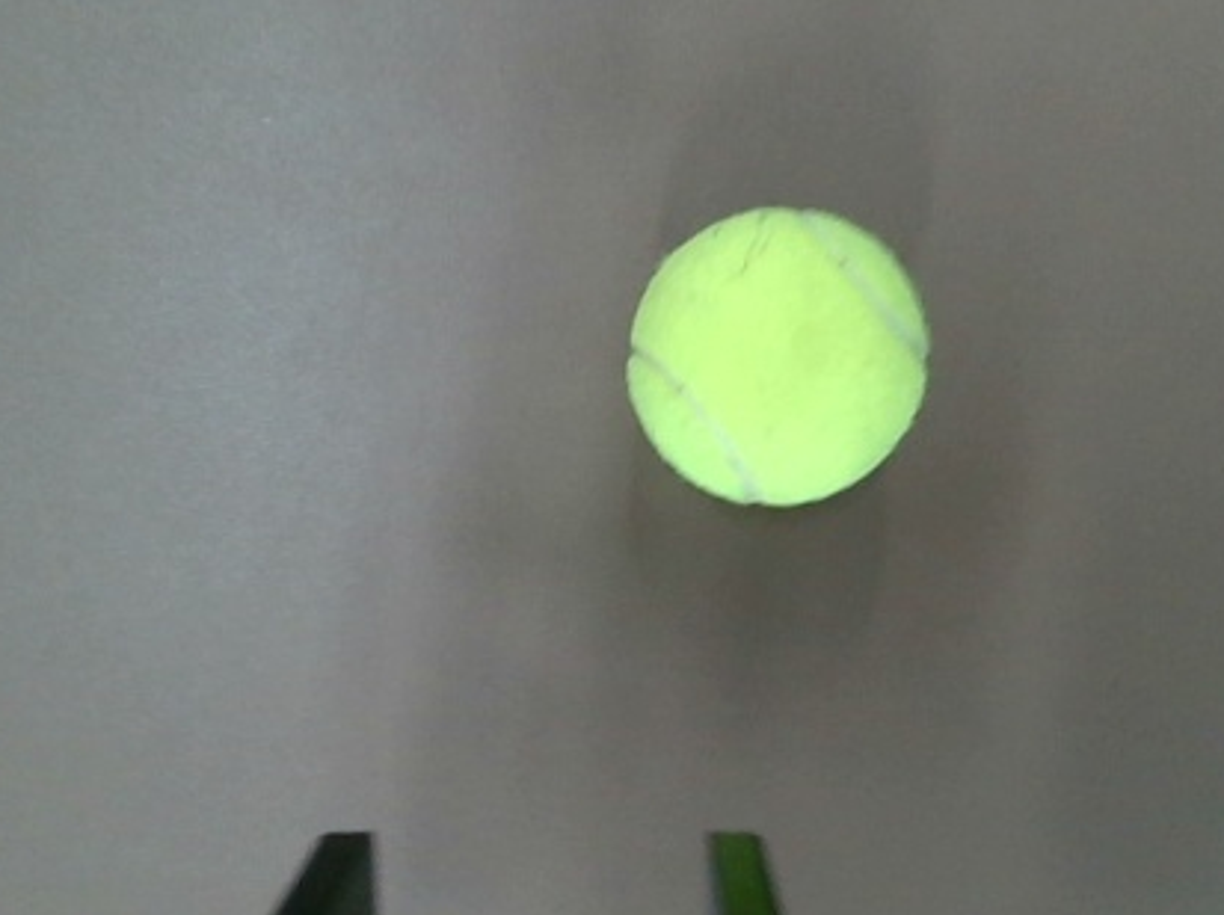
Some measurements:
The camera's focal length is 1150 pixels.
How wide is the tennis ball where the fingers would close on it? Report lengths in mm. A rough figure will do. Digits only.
64
